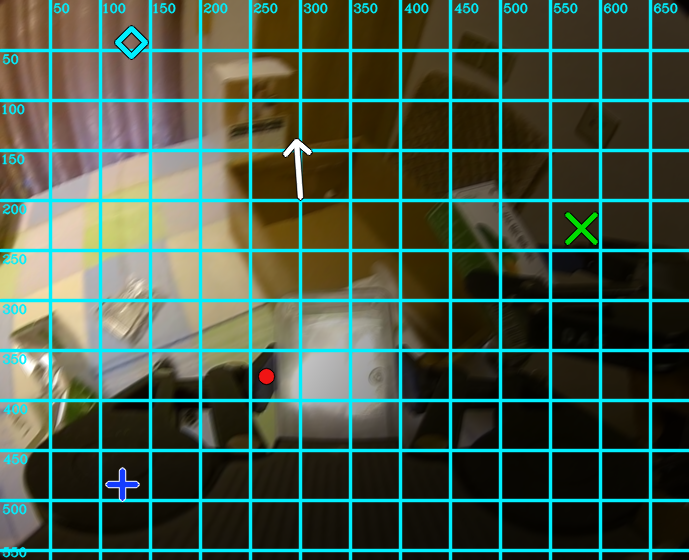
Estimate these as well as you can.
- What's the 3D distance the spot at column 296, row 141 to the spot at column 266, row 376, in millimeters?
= 817
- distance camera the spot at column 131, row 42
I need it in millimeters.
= 856
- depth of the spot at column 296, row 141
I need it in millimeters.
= 823
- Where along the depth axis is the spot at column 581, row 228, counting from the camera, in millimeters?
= 617
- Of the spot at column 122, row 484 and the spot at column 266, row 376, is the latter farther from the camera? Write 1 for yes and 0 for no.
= 1
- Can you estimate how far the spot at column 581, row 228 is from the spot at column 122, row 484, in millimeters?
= 870
